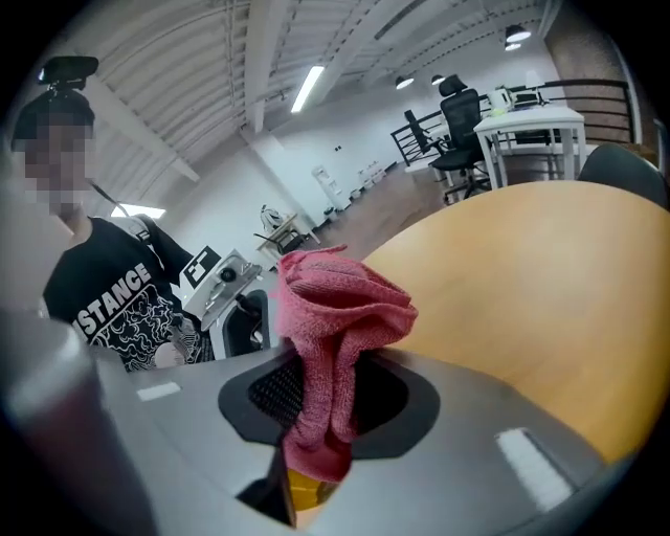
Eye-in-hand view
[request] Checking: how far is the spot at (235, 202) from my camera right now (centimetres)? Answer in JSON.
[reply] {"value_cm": 300.2}
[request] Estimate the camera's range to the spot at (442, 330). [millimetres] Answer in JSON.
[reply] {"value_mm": 183}
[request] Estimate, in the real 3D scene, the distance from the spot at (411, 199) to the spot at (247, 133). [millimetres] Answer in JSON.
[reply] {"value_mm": 3684}
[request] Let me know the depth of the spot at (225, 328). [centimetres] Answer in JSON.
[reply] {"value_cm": 13.0}
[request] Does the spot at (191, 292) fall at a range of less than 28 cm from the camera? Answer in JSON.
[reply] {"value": true}
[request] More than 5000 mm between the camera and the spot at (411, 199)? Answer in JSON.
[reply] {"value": false}
